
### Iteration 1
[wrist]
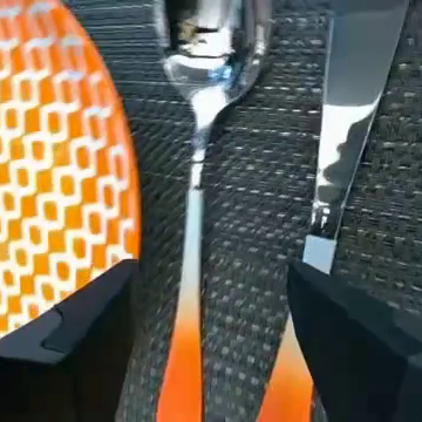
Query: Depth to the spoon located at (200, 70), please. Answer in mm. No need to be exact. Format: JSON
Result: {"result_mm": 124}
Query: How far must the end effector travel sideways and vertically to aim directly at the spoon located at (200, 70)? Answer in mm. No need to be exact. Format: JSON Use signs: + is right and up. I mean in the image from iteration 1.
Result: {"right_mm": -4, "up_mm": 56}

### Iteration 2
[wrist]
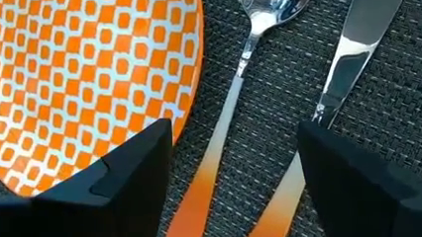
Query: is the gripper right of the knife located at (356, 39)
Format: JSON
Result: {"result": false}
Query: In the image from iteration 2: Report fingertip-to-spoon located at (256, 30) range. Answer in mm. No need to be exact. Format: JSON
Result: {"result_mm": 69}
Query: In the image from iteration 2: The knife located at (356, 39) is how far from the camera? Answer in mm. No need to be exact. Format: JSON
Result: {"result_mm": 146}
